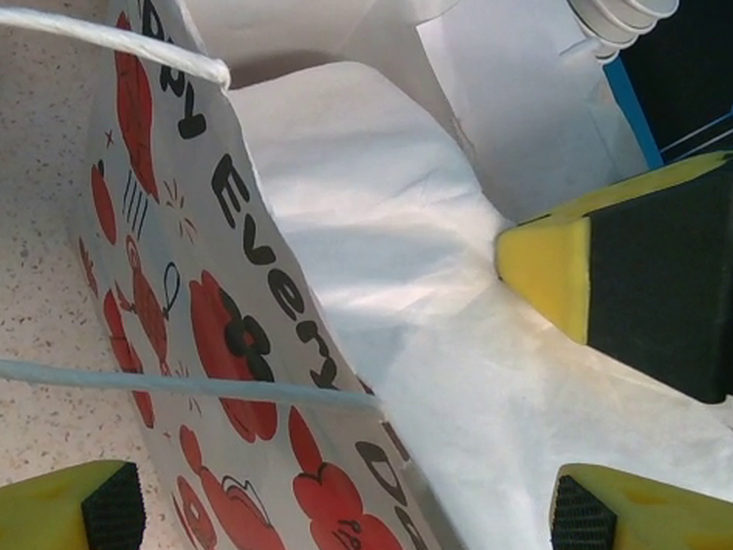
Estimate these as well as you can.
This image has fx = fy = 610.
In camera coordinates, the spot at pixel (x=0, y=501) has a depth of seven centimetres.
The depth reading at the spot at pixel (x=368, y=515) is fourteen centimetres.
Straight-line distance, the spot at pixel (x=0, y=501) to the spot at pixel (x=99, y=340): twenty-nine centimetres.
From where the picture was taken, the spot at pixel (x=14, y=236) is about thirty-three centimetres away.
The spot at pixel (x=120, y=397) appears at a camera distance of thirty-three centimetres.
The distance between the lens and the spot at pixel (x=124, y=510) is nine centimetres.
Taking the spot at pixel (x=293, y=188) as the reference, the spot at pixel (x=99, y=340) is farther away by sixteen centimetres.
